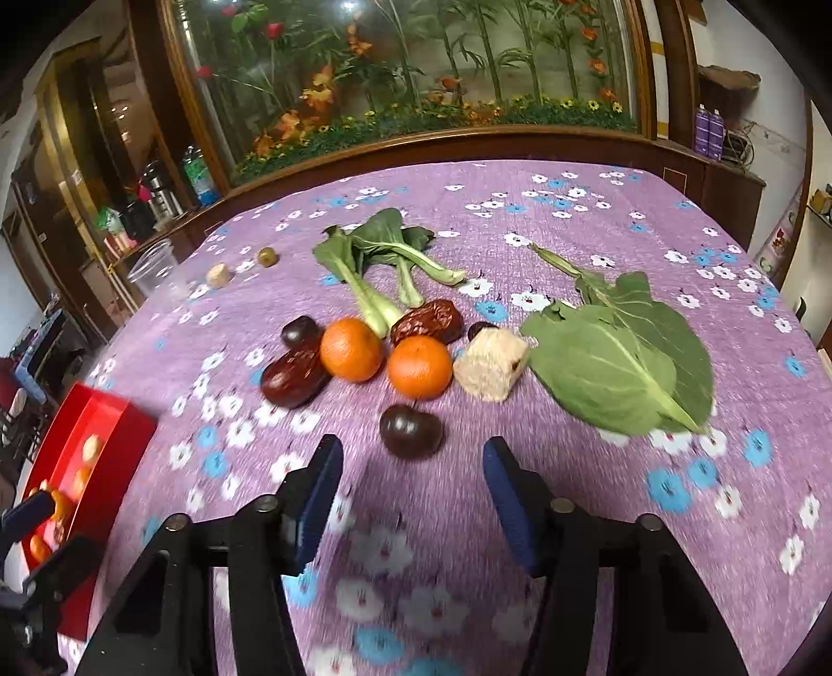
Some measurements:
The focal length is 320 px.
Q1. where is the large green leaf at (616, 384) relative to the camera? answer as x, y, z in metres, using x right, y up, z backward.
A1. (0.105, -0.013, -0.138)

